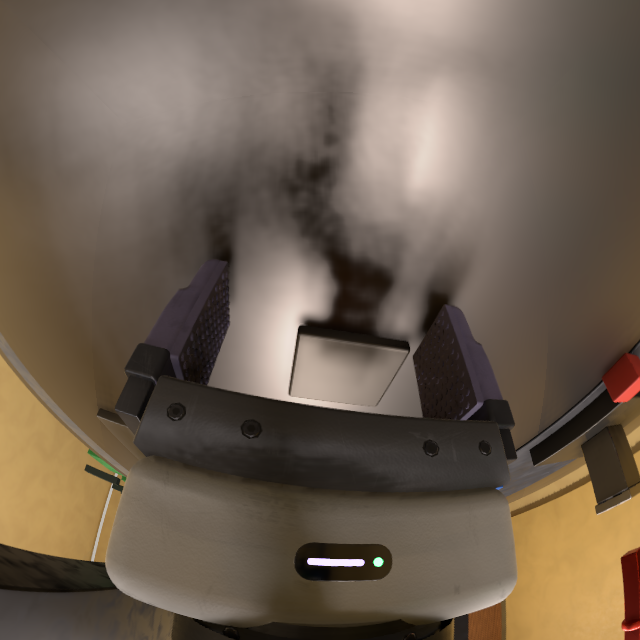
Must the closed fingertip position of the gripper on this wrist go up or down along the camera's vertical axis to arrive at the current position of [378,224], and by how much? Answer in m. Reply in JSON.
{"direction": "up", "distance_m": 0.035}

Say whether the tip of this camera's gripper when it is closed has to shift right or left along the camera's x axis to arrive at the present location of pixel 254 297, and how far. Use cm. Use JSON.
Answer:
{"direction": "left", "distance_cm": 3.7}

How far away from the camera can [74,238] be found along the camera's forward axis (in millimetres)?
114

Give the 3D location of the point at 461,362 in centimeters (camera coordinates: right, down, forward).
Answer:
(5.3, 1.6, 10.0)

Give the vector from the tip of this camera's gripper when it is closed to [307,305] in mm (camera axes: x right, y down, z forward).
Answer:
(-12, -4, 8)

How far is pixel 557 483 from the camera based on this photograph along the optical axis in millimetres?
2350

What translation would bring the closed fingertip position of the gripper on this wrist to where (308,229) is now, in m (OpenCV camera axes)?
(-0.010, -0.033, -0.019)

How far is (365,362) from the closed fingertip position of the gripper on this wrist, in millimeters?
39

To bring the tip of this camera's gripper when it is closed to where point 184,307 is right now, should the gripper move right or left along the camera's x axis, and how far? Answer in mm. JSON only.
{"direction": "left", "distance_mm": 51}

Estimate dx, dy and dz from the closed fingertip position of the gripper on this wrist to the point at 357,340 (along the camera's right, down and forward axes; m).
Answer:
(0.013, 0.013, 0.014)

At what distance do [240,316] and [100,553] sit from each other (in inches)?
217.70

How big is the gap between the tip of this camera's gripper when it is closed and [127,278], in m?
0.111

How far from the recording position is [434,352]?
123mm

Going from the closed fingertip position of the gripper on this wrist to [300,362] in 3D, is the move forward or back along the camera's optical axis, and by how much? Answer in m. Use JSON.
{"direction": "forward", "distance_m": 0.025}

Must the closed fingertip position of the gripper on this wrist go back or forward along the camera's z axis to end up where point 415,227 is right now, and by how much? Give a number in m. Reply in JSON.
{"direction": "back", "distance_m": 0.024}

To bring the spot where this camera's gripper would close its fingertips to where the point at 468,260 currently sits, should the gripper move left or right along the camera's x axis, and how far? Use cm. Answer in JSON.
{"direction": "right", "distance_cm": 6.0}

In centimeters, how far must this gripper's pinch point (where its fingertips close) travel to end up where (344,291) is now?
1.2

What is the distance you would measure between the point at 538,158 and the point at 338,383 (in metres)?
0.154

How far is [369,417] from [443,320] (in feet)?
0.236

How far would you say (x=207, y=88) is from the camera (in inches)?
2.87
